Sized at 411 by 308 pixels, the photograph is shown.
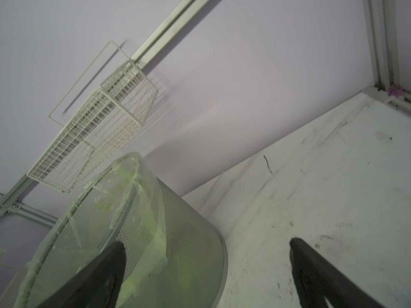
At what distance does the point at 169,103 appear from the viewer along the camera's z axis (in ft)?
1.48

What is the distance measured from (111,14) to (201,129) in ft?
1.02

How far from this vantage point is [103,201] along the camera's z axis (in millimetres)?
419

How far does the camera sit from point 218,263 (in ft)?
1.20

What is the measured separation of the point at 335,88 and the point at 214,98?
31.3 cm

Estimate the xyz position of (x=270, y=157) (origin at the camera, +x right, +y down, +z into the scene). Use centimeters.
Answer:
(18.5, 0.7, 49.1)

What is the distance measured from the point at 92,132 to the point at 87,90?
114mm

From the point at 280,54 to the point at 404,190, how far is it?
12.86 inches

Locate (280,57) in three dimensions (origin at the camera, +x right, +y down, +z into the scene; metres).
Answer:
(0.174, -0.209, 0.395)

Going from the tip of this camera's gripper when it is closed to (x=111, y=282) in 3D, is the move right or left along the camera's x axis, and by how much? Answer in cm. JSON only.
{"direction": "left", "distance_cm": 4.4}

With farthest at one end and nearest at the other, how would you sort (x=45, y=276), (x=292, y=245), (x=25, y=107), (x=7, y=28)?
(x=25, y=107), (x=7, y=28), (x=45, y=276), (x=292, y=245)

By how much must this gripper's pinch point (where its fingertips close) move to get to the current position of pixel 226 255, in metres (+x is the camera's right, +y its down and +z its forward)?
(0.050, 0.168, 0.305)

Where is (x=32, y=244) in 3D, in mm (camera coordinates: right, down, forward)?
(-661, 325, 670)

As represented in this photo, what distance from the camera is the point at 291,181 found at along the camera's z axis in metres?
0.41

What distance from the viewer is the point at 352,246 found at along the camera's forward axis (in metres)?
0.28

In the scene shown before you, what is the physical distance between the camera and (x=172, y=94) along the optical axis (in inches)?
17.26

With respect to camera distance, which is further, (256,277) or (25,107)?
(25,107)

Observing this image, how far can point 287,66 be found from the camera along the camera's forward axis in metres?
0.41

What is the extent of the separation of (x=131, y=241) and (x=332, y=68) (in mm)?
534

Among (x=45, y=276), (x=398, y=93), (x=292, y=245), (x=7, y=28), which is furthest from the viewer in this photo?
(x=398, y=93)

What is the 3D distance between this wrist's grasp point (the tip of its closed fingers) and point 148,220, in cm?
16.4

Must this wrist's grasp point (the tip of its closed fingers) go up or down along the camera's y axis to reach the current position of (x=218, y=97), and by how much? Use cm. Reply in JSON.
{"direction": "up", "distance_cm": 18.8}

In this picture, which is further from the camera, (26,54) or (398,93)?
(398,93)

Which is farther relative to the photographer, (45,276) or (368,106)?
(368,106)

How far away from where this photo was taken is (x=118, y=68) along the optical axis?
38.4 centimetres

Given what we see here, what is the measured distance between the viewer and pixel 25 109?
1.446ft

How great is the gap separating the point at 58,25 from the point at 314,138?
0.61 meters
